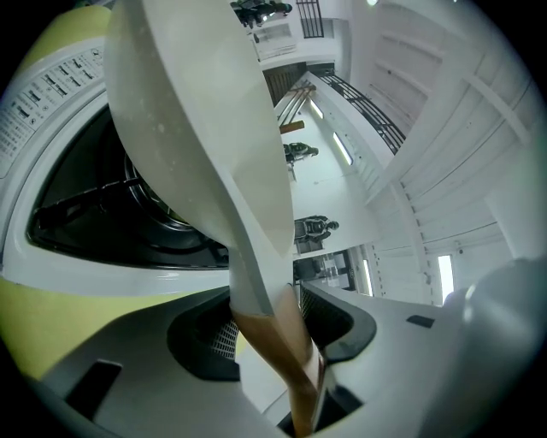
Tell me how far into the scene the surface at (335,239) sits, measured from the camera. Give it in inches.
About 117.0 in
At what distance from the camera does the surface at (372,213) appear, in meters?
About 2.835 m
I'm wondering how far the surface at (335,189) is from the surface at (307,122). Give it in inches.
About 104.3 in
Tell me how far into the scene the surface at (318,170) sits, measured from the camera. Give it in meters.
About 3.382 m
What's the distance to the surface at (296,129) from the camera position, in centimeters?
About 261.6 cm
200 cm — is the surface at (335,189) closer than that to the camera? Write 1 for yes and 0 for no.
0
